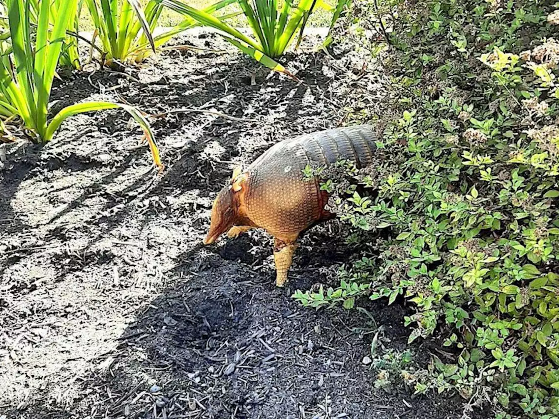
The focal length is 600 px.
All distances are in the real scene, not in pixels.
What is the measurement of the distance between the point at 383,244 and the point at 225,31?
58.6 inches

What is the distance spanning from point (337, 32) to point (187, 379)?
163cm

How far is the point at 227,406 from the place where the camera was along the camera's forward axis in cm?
157

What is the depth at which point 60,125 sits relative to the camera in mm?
2676

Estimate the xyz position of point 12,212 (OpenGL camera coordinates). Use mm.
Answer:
(-1039, -11, -2322)

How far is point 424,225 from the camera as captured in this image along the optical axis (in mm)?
1578

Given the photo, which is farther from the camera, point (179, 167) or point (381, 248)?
point (179, 167)

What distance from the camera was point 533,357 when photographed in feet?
4.76

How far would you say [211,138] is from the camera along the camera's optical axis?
2.70m

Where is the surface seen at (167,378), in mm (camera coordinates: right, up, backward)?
(-305, -463, -1638)

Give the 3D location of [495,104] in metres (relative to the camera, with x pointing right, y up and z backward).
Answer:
(0.51, 0.25, -1.43)

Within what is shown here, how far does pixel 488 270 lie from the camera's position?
51.1 inches

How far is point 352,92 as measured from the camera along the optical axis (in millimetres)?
2632

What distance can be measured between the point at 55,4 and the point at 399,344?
7.06 feet

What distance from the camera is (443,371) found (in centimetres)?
145

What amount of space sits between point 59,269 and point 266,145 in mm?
1041

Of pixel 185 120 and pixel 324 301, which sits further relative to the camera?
pixel 185 120

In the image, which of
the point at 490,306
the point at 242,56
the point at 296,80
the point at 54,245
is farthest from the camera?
the point at 242,56

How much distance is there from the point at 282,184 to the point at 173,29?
5.50ft

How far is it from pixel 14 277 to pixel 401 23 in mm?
1516

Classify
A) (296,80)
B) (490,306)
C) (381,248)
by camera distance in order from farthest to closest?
(296,80) > (381,248) > (490,306)

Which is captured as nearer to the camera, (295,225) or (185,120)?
(295,225)

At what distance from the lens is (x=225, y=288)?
75.2 inches
